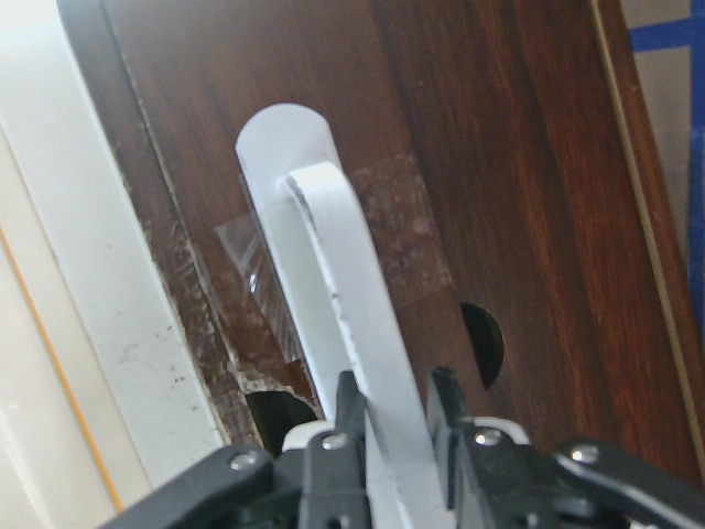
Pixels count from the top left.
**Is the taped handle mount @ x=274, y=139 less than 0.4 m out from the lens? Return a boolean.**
true

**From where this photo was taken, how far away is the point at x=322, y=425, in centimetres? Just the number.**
15.6

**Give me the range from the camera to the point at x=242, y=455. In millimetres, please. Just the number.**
103

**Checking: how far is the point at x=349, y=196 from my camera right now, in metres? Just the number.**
0.134

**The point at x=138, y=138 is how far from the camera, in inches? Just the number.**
6.5

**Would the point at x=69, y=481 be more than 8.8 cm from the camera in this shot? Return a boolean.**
true

